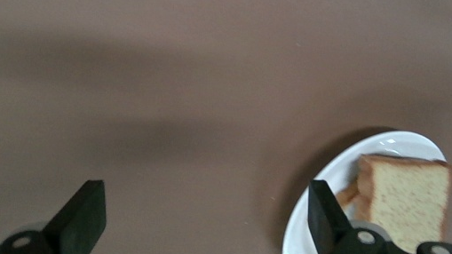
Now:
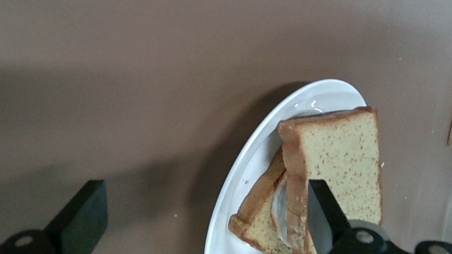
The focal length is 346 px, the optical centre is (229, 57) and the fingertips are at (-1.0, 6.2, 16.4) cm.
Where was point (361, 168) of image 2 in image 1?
[425, 209]
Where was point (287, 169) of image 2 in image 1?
[359, 190]
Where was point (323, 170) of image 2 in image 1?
[388, 199]
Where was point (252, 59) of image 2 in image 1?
[350, 104]
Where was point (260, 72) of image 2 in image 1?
[354, 114]
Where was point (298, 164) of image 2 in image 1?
[368, 189]
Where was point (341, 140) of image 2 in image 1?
[409, 182]
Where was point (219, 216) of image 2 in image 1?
[299, 214]
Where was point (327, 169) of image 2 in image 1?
[391, 199]
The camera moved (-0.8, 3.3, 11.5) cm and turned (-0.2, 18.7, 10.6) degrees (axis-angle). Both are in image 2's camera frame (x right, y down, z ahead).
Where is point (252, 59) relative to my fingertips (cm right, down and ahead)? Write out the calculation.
Match in image 1: (350, 104)
Lens distortion: small
Without the rotation = (350, 104) rotated by (0.2, -18.7, -10.6) degrees = (239, 88)
Parallax in y = 88 − 59 = 29 px
Pixels from centre = 88 − 57 = 31 px
Depth = (focal length × move down − pixels from centre × move ahead) ÷ parallax = (346 × 3.3 − 31 × 11.5) ÷ 29 = (1141.8 − 356.5) ÷ 29 = 785.3 ÷ 29 = 27.1 cm
Right of the camera = (x − centre x) × depth ÷ focal length = (252 − 229) × 27.1 ÷ 346 = 1.8 cm
Down from the camera = (y − centre y) × depth ÷ focal length = (59 − 57) × 27.1 ÷ 346 = 0.2 cm
From the fingertips = (right, down, depth) − fingertips = (1.8, 0.2, 27.1) − (-1.0, 6.2, 16.4) = (2.8, -6.0, 10.7) cm
Is that point where the fingertips would close? no
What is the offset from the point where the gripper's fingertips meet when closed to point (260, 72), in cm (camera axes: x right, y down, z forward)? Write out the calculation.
Match in image 1: (354, 114)
Lens distortion: small
Without the rotation = (354, 114) rotated by (0.2, -18.7, -10.6) degrees = (244, 97)
Parallax in y = 97 − 72 = 25 px
Pixels from centre = 97 − 57 = 40 px
Depth = (focal length × move down − pixels from centre × move ahead) ÷ parallax = (346 × 3.3 − 40 × 11.5) ÷ 25 = (1141.8 − 460) ÷ 25 = 681.8 ÷ 25 = 27.3 cm
Right of the camera = (x − centre x) × depth ÷ focal length = (260 − 229) × 27.3 ÷ 346 = 2.4 cm
Down from the camera = (y − centre y) × depth ÷ focal length = (72 − 57) × 27.3 ÷ 346 = 1.2 cm
From the fingertips = (right, down, depth) − fingertips = (2.4, 1.2, 27.3) − (-1.0, 6.2, 16.4) = (3.4, -5.0, 10.9) cm
Is that point where the fingertips would close? no
